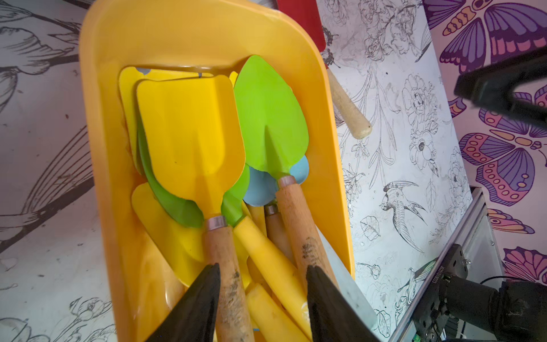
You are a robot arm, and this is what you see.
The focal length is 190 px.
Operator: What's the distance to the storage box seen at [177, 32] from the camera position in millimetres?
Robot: 134
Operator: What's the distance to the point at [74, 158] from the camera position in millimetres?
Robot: 133
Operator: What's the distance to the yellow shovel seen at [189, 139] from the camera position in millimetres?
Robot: 145
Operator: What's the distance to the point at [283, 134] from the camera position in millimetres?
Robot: 174
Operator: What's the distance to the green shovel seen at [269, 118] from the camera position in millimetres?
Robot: 175
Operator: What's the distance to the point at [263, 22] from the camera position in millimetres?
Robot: 144
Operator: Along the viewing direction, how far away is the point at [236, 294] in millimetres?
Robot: 119
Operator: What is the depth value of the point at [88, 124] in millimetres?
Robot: 88
